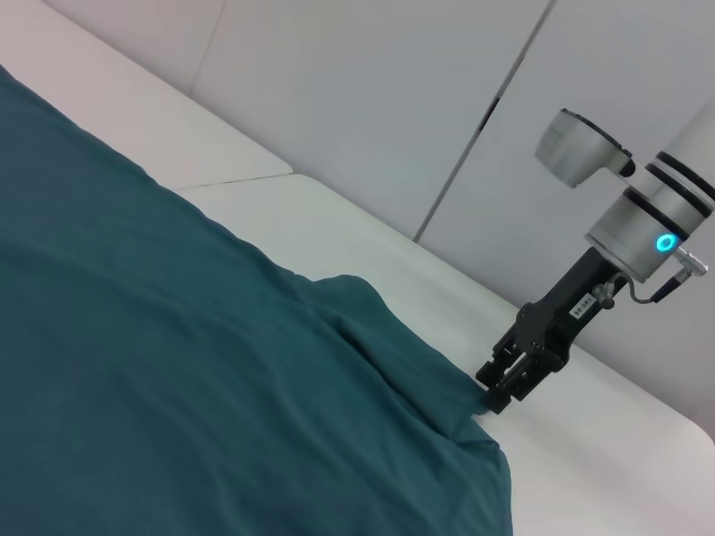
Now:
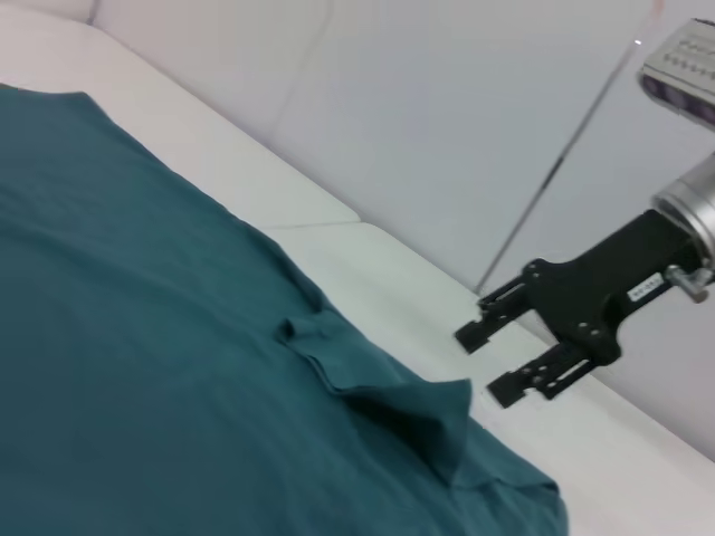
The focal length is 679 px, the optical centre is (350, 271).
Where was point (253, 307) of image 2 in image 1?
[176, 277]
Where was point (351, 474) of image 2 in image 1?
[286, 450]
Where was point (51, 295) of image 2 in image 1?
out of view
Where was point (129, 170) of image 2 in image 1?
[31, 131]
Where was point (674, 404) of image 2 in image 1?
[611, 342]
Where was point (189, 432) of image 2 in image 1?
[105, 424]
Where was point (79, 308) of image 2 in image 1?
out of view
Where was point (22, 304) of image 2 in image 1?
out of view
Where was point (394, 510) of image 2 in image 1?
[333, 484]
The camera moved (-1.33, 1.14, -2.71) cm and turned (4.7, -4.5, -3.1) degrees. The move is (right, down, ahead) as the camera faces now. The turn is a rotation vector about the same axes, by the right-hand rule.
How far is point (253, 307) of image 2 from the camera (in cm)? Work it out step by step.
Match in image 1: (176, 277)
Lens distortion: small
With the camera's turn undone = (176, 277) rotated by (-4.7, 4.5, 3.1) degrees = (230, 324)
Shift in x = 230 - 253 = -23 px
Pixels from centre = 230 - 350 = -120 px
Depth = (focal length * move right - pixels from centre * move ahead) / shift = (679 * (-1.33) - (-120) * (-2.71)) / (-23) = (-903.07 - 325.2) / (-23) = -1228.27 / (-23) = 53.4 cm
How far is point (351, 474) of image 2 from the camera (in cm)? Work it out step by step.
Match in image 1: (286, 450)
Lens distortion: small
With the camera's turn undone = (286, 450) rotated by (-4.7, 4.5, 3.1) degrees = (327, 508)
Shift in y = 508 - 474 = 34 px
Pixels from centre = 508 - 271 = 237 px
Depth = (focal length * move down - pixels from centre * move ahead) / shift = (679 * 1.14 - 237 * (-2.71)) / 34 = (774.06 - (-642.27)) / 34 = 1416.33 / 34 = 41.7 cm
